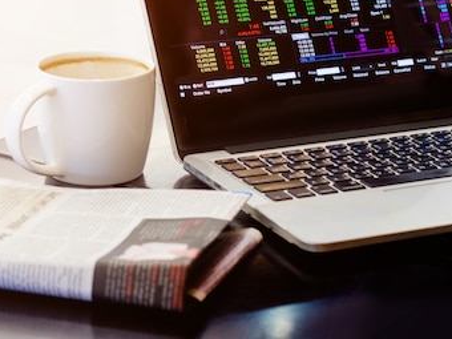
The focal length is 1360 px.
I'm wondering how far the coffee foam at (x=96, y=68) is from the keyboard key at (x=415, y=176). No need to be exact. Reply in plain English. Approximately 25cm.
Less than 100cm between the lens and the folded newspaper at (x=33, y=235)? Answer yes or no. yes
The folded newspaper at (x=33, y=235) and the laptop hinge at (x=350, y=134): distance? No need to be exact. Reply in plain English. About 32cm.
